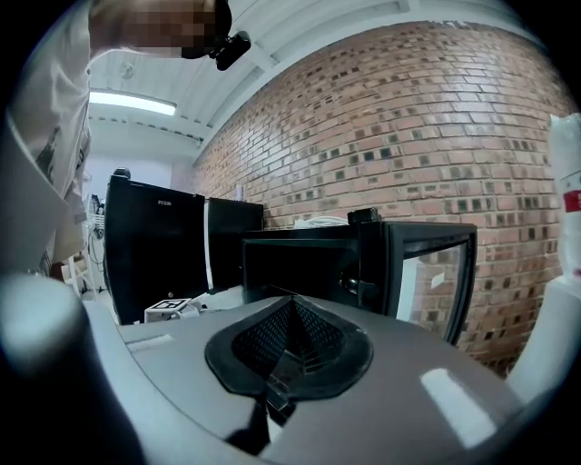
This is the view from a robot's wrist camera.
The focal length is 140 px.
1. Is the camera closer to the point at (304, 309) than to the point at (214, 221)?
Yes.
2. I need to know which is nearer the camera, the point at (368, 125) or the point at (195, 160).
The point at (368, 125).
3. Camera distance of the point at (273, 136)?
0.84 metres.
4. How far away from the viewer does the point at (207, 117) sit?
1.66 metres.
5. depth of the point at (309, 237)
0.23 metres.
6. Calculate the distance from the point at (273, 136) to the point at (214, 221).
0.68 metres.
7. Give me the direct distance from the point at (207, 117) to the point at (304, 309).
2.80 metres.
